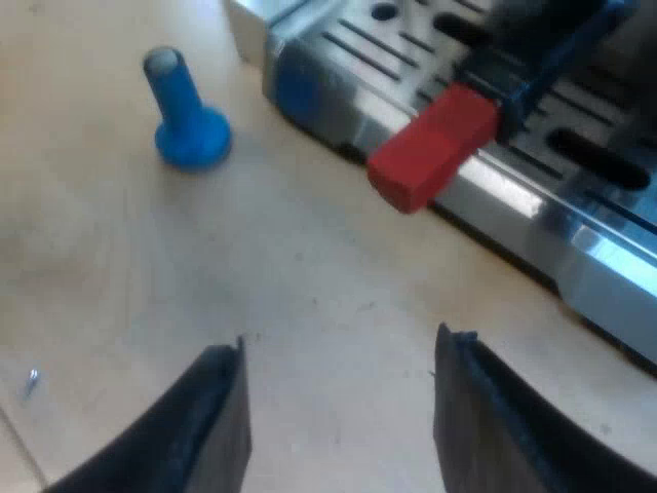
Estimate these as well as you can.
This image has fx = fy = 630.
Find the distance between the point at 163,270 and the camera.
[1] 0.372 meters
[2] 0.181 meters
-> 1
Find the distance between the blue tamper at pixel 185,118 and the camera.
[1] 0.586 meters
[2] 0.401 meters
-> 2
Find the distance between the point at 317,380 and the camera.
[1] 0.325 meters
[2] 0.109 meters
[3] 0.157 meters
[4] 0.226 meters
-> 1
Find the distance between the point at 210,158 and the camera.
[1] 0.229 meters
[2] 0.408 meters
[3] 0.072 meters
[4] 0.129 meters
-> 2
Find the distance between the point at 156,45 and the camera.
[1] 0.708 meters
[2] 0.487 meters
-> 2
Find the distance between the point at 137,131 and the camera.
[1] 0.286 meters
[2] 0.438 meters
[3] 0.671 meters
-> 2
